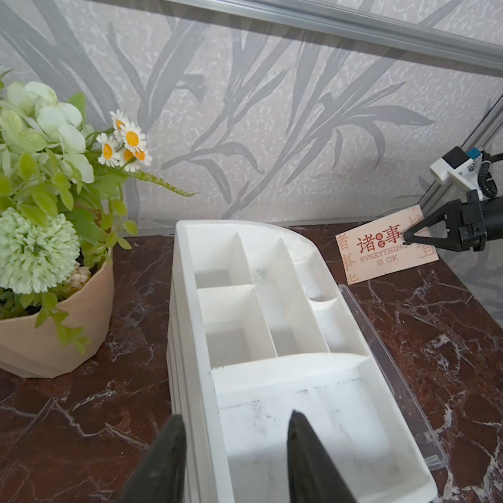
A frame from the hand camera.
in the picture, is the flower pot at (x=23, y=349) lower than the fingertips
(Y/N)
N

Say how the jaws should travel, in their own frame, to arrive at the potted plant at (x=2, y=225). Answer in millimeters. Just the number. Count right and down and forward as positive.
-161, -17, 129

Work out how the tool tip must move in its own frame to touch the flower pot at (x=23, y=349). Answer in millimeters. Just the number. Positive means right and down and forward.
-223, 128, 174

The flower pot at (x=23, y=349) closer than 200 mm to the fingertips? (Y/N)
N

